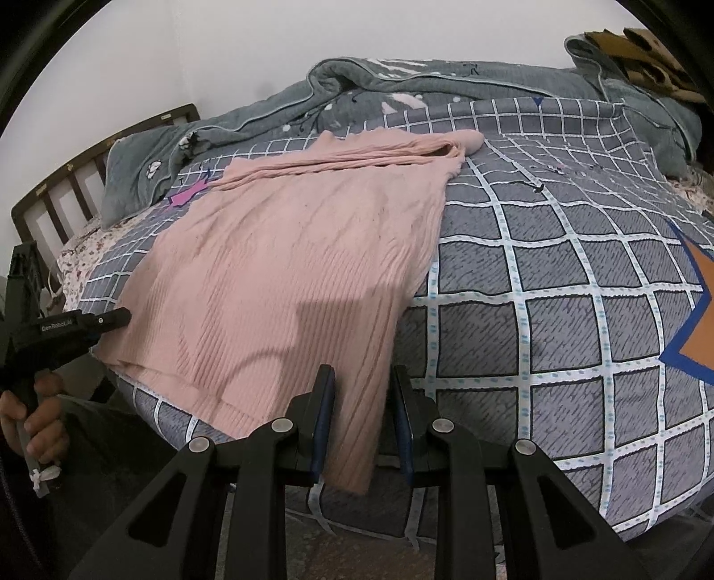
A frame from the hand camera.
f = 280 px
Seen from the camera, the point at (560, 345) lies at a depth of 4 inches.
The range from the camera to the point at (423, 522) is 3 inches.
The depth of the point at (587, 344) is 4 inches.
